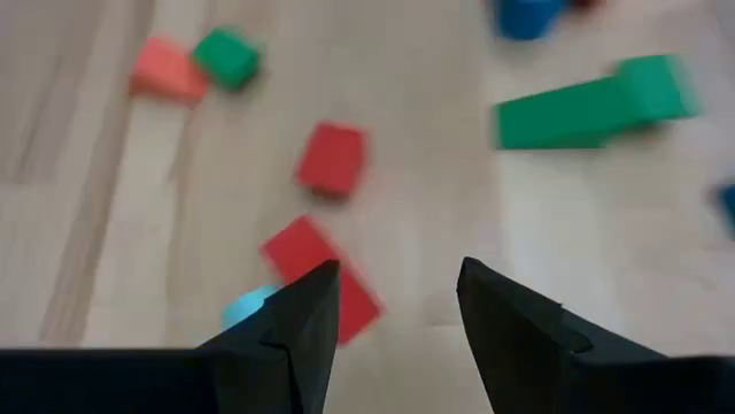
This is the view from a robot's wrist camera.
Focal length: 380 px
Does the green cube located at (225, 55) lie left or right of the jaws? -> Left, as far as I can tell.
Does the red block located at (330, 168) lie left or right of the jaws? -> Left, as far as I can tell.
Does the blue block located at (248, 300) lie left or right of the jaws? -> Left, as far as I can tell.
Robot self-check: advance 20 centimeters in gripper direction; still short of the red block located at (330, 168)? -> No
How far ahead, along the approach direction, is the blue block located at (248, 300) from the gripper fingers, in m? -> It's 0.060 meters.
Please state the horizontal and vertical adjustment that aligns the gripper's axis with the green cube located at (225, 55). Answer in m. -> It's 0.103 meters to the left and 0.063 meters up in the gripper's frame.
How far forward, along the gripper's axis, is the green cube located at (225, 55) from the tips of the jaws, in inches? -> It's 6.2 inches.
